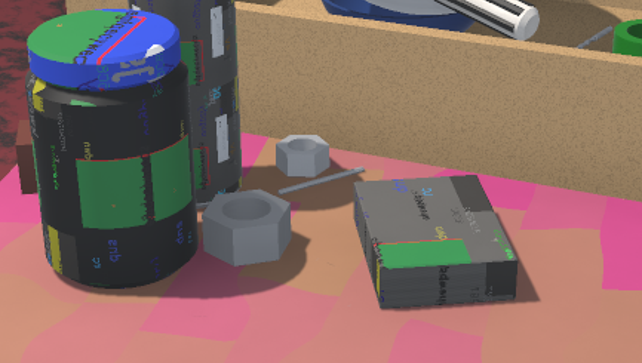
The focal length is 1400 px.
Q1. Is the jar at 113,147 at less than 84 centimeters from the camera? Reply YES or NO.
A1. YES

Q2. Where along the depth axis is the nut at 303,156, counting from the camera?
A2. 75.9 centimeters

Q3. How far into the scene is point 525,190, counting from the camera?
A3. 74.7 centimeters

